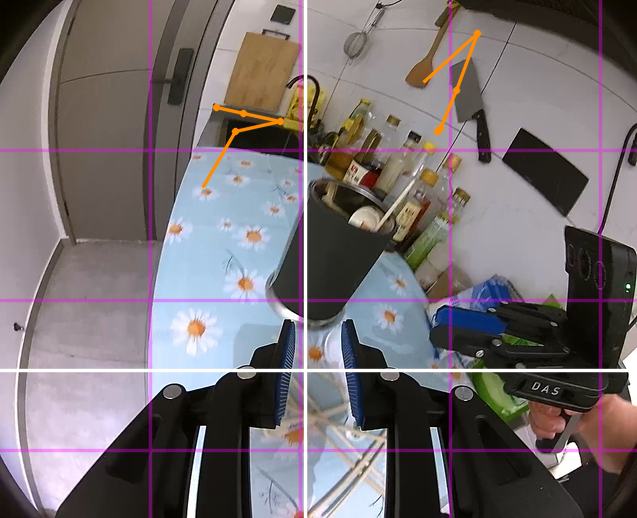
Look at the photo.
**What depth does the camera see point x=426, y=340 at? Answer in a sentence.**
From the viewpoint of this photo, point x=426, y=340 is 383 millimetres away.

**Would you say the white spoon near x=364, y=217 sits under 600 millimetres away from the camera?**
yes

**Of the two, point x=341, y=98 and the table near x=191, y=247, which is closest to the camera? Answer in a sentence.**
Of point x=341, y=98 and the table near x=191, y=247, the camera is closer to the table near x=191, y=247.

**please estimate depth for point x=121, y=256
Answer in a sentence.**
Point x=121, y=256 is at a depth of 1177 millimetres.

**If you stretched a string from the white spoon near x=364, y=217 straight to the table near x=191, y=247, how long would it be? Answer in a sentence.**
The table near x=191, y=247 lies at a distance from the white spoon near x=364, y=217 of about 257 millimetres.

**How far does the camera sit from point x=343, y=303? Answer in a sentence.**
The camera's distance to point x=343, y=303 comes out to 318 millimetres.

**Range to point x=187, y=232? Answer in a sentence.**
The distance between the lens and point x=187, y=232 is 356 millimetres.

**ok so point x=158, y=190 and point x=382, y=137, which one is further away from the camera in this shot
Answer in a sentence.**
Of point x=158, y=190 and point x=382, y=137, the one sitting further away is point x=158, y=190.

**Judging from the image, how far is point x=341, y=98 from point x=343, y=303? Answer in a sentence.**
The real-world distance between point x=341, y=98 and point x=343, y=303 is approximately 1006 millimetres.

